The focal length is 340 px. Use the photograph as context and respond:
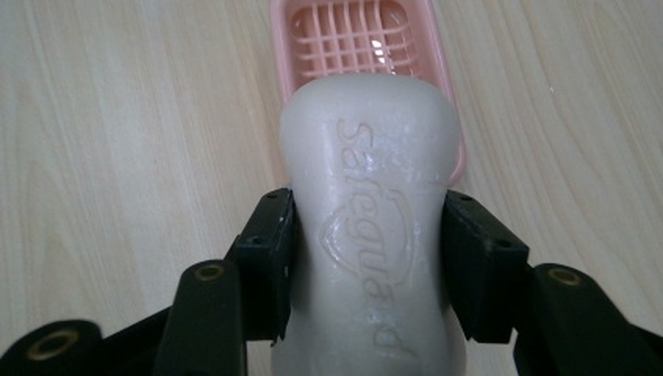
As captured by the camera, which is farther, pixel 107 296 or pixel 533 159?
pixel 533 159

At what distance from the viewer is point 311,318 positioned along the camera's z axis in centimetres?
6.8

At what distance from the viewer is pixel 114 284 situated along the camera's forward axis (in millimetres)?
175

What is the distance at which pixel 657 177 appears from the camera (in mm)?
204

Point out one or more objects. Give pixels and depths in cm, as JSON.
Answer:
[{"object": "white soap bar", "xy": [369, 195], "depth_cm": 6.8}, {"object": "pink soap dish", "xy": [443, 71], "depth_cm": 16.8}]

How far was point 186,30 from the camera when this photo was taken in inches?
7.71

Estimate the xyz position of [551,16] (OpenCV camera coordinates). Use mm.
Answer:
(140, -109, 213)

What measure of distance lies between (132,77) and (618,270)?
0.299 metres

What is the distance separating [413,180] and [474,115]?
0.154 m

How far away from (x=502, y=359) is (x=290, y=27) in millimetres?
207

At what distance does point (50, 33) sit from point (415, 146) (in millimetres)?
226

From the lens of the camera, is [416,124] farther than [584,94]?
No

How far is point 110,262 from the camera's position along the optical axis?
17.6 cm

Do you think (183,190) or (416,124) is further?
(183,190)

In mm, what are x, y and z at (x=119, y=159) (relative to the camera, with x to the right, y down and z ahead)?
(-114, -16, 183)

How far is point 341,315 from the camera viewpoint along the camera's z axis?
0.065 meters

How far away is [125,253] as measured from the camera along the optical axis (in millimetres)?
177

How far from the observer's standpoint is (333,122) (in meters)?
0.072
